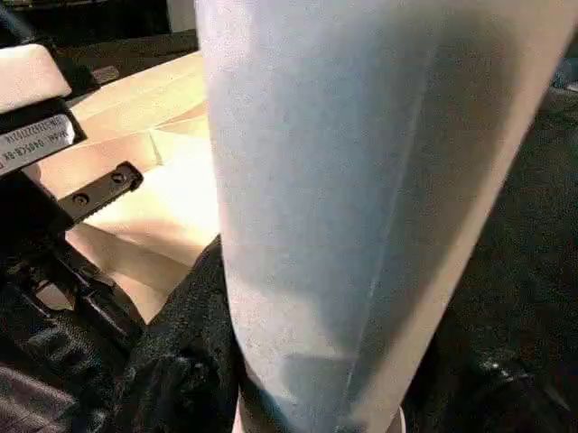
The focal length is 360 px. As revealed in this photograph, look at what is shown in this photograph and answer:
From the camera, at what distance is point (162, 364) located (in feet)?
0.195

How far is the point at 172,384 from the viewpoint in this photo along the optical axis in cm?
5.8

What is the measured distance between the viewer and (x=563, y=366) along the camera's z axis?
0.609ft

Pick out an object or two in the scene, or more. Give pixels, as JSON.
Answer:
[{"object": "tube", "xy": [344, 181]}]

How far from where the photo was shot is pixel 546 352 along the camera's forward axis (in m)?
0.192
